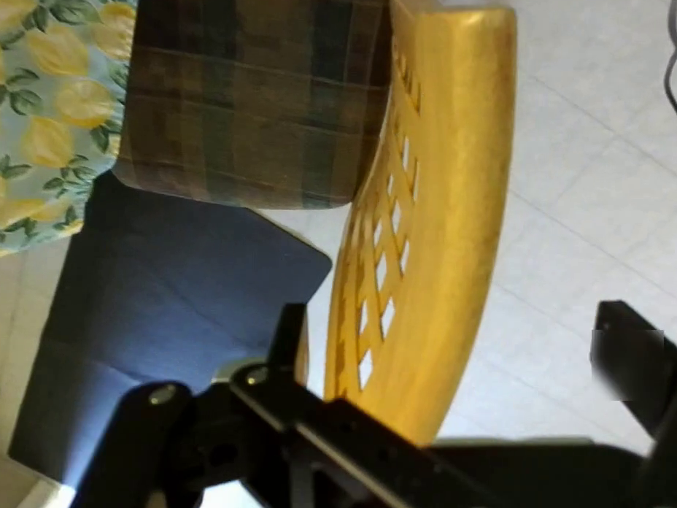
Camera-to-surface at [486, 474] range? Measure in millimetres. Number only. 88
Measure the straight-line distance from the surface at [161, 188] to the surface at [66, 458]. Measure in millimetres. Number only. 2029
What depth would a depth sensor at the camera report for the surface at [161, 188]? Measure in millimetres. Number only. 898
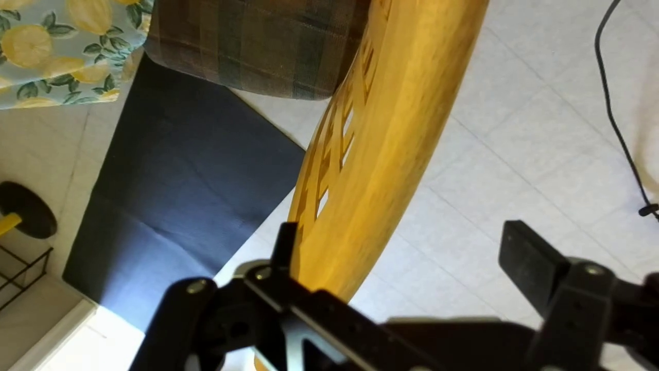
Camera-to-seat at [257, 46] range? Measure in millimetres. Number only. 706
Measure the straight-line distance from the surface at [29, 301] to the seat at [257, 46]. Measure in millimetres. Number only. 2505
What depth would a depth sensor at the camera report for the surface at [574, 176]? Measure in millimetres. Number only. 1145
